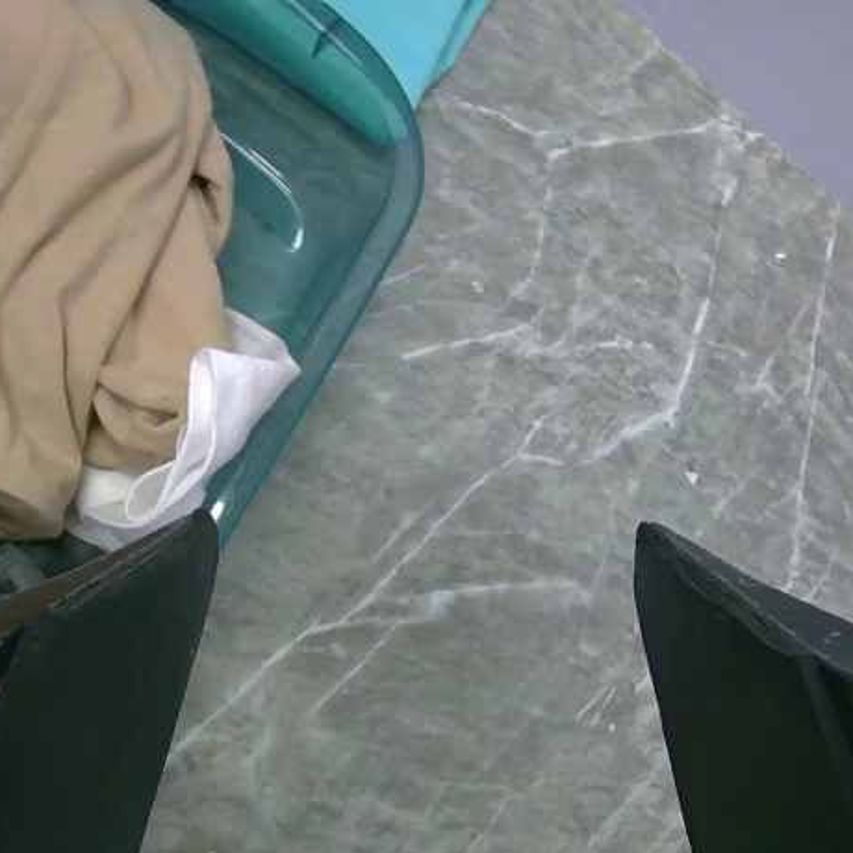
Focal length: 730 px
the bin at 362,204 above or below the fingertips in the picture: Above.
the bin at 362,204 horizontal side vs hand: Left.
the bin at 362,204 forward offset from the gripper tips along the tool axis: 27.8 cm.
